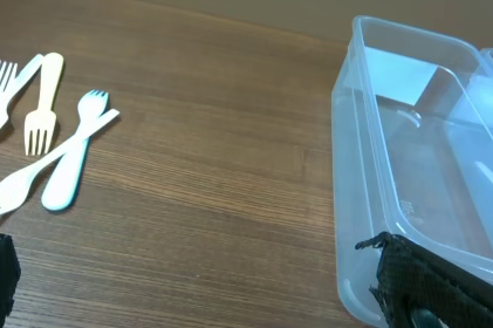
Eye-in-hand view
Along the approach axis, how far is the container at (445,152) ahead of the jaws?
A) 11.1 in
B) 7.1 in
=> A) 11.1 in
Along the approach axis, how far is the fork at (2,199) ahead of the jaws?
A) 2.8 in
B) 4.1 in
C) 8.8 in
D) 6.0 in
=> D) 6.0 in
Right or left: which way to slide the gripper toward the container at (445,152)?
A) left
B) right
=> B) right
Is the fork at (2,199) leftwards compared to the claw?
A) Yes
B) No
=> A) Yes
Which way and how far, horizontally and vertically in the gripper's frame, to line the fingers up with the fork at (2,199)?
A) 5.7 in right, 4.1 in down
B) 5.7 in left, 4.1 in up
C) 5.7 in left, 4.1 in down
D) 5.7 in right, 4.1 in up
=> C) 5.7 in left, 4.1 in down
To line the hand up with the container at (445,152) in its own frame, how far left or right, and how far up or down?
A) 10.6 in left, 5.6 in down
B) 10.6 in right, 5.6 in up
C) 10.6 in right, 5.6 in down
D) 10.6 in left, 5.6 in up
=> C) 10.6 in right, 5.6 in down
